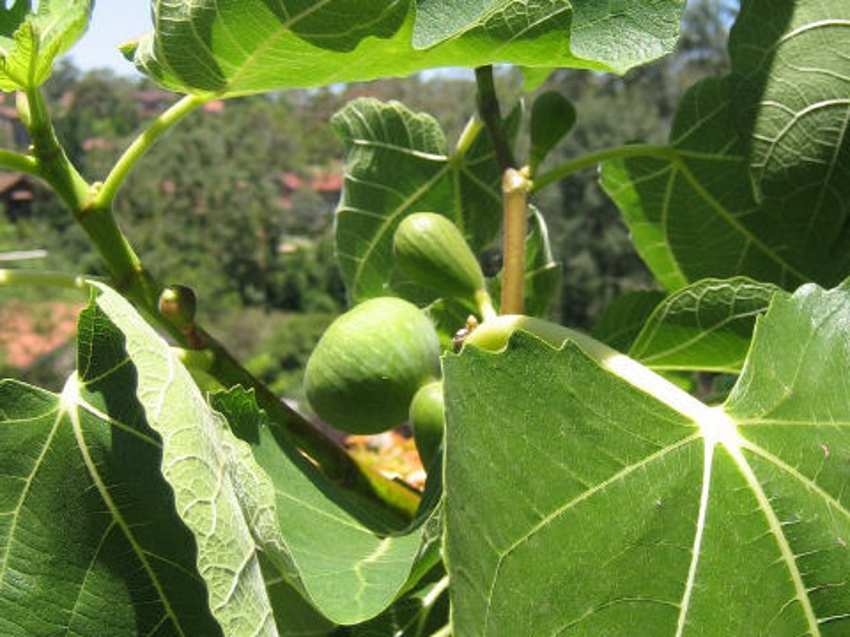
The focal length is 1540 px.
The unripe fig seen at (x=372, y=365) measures 44 mm across.
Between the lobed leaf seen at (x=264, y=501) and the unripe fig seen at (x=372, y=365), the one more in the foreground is the lobed leaf.
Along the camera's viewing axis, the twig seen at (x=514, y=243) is 468 mm out.
